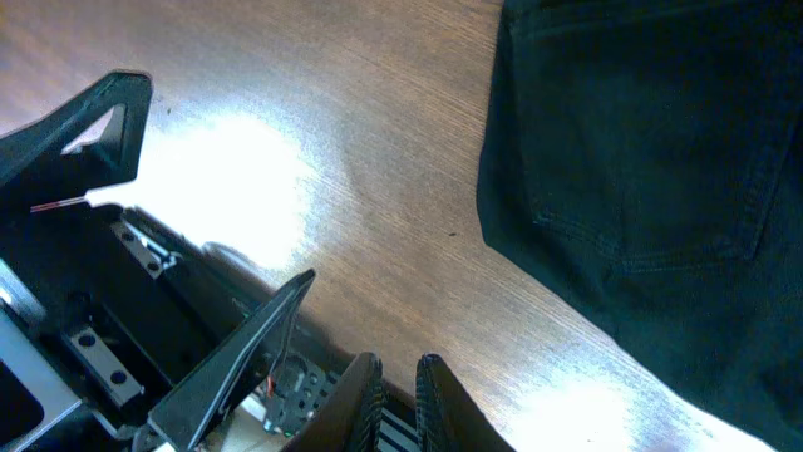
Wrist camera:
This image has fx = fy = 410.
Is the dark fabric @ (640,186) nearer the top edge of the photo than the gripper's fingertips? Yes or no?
Yes.
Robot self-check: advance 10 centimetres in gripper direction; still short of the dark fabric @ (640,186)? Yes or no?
Yes
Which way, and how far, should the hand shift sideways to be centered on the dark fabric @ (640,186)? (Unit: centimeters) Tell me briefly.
16.1 centimetres right, roughly.
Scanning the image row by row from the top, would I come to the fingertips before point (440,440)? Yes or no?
Yes.
